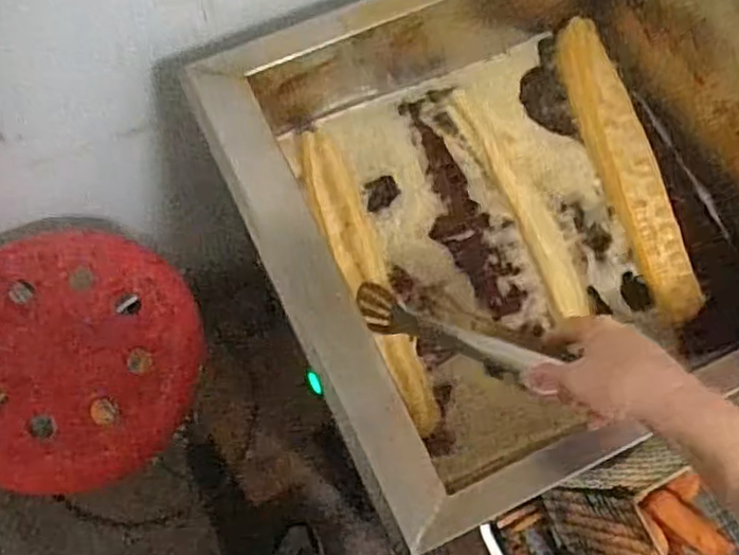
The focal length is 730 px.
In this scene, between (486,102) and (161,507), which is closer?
(486,102)

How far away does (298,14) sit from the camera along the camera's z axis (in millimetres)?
724

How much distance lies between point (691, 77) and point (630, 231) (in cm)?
15.9

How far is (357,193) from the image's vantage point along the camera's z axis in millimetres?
748

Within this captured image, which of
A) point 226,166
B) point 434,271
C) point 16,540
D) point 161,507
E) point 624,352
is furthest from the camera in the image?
point 161,507

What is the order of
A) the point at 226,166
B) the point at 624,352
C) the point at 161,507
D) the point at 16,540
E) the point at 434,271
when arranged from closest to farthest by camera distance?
1. the point at 624,352
2. the point at 226,166
3. the point at 434,271
4. the point at 16,540
5. the point at 161,507

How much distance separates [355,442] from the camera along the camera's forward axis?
0.556 m

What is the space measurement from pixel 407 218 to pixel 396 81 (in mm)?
162

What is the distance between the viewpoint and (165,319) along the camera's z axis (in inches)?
31.11

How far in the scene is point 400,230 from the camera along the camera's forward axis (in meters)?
0.747

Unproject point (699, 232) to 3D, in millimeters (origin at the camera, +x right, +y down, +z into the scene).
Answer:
(348, -47, 774)

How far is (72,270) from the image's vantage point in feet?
2.604

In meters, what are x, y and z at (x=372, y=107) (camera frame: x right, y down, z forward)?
(0.003, -0.181, 0.781)

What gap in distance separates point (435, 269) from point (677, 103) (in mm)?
305

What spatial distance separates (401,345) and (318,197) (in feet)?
0.574

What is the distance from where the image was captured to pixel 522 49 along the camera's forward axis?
2.685ft

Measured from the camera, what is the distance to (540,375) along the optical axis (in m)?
0.523

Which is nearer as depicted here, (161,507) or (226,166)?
(226,166)

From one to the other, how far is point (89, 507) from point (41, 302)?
418mm

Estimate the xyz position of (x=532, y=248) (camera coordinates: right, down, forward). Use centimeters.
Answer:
(16.5, -3.0, 74.4)

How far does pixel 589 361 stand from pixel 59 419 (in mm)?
534

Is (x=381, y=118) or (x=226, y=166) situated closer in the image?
(x=226, y=166)

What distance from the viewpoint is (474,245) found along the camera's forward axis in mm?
758
